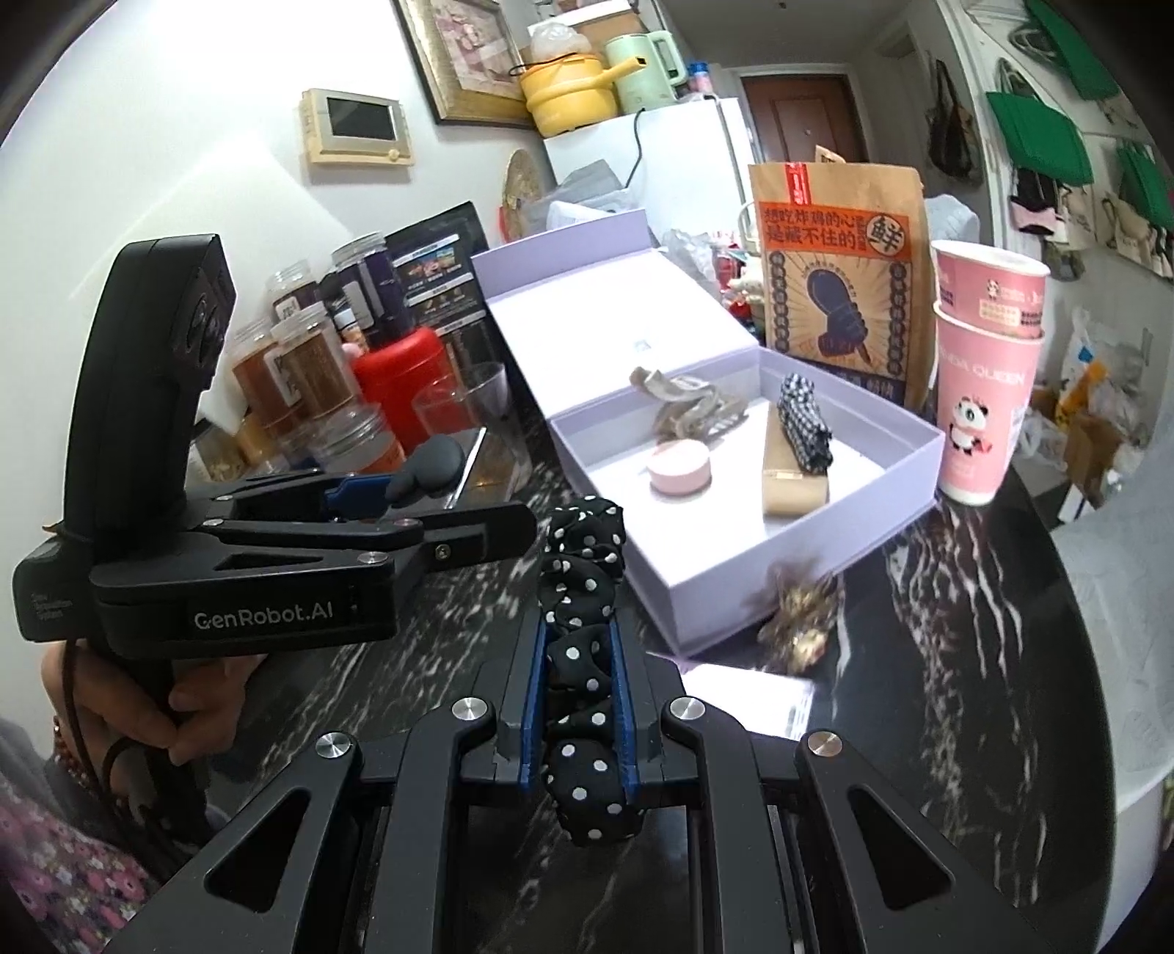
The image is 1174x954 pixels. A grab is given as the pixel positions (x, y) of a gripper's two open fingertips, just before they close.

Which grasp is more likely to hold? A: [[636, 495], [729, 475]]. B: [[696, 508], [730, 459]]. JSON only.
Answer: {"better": "A", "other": "slips"}

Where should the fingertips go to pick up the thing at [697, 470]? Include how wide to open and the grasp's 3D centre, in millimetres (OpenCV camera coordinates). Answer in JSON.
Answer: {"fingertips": [[638, 484], [723, 470]], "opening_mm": 69, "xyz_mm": [82, -19, 353]}

